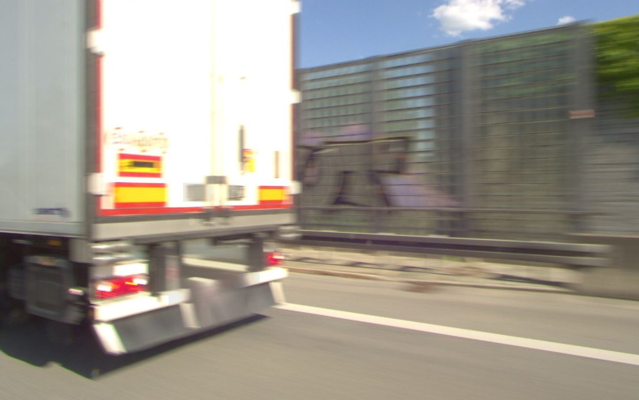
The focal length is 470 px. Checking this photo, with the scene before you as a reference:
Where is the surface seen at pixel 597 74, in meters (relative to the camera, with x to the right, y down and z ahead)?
(5.06, -2.20, 8.36)

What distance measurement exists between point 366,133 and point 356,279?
136 inches

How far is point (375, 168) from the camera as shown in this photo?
10.2 meters

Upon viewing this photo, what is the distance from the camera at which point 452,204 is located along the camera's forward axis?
30.7 ft

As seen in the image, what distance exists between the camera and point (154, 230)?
10.4 ft

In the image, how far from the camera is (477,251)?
305 inches

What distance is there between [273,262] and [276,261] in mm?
33

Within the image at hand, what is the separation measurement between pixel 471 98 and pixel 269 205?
20.6ft

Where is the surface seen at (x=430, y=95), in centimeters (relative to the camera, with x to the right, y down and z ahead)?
(228, -205, 949)

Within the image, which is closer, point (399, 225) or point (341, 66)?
point (341, 66)

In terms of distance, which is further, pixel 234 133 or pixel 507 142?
pixel 507 142

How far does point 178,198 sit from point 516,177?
7058mm

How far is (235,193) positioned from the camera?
12.1 feet

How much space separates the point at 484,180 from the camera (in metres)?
9.46

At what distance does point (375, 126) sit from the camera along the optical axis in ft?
33.5

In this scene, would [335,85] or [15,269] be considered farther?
[335,85]

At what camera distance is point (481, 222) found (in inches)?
376

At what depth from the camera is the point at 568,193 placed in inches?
341

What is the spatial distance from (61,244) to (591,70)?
8.32 metres

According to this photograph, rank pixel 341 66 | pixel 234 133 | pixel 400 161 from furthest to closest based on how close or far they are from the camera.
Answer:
pixel 400 161, pixel 341 66, pixel 234 133

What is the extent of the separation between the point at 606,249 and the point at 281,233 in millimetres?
5170

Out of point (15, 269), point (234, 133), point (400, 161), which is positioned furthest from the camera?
point (400, 161)

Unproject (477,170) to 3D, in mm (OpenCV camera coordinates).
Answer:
(3070, -556, 9018)
